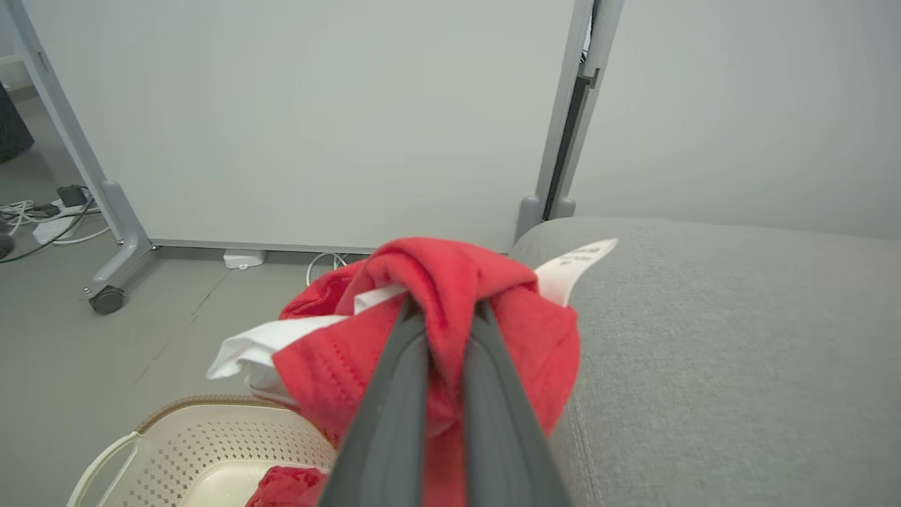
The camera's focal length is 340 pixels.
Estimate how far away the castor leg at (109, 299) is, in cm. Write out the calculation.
Actual span: about 6.9 cm
Edge pixels: (94, 311), (122, 290)
Apparent span = sqrt((122 - 94)^2 + (311 - 290)^2) = 35 px
Distance from the camera = focal length * actual span / apparent span = 340 * 6.9 / 35 = 67.0 cm
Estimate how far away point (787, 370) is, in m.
0.255
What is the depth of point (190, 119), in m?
0.650
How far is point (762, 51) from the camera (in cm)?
55.0
